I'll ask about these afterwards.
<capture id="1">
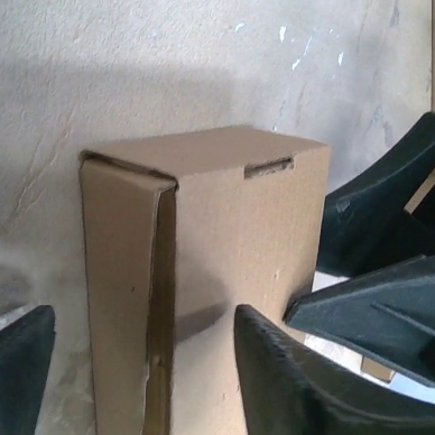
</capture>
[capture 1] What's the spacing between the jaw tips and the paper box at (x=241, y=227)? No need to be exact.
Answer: Roughly 4 centimeters
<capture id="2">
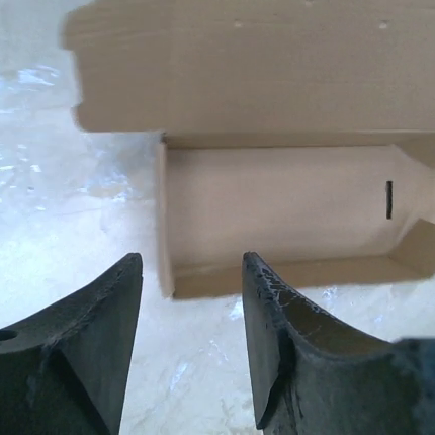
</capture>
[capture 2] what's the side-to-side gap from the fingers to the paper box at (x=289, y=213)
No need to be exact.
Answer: Right: 7 centimeters
